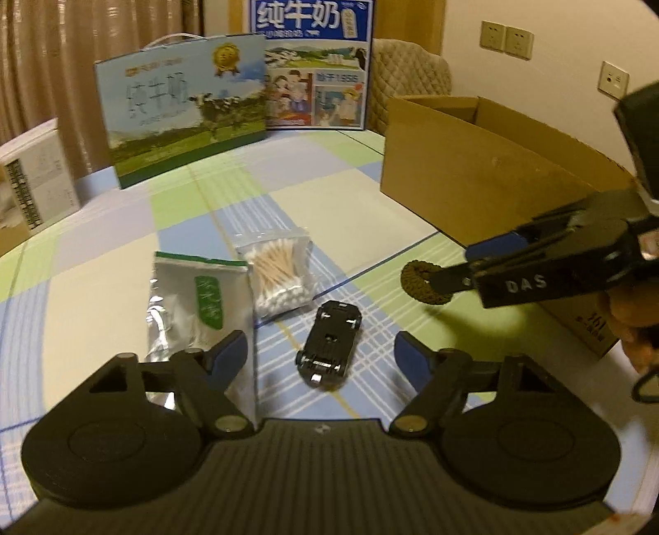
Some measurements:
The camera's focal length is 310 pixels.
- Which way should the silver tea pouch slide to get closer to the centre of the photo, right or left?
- right
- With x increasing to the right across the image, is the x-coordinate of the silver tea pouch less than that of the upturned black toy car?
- yes
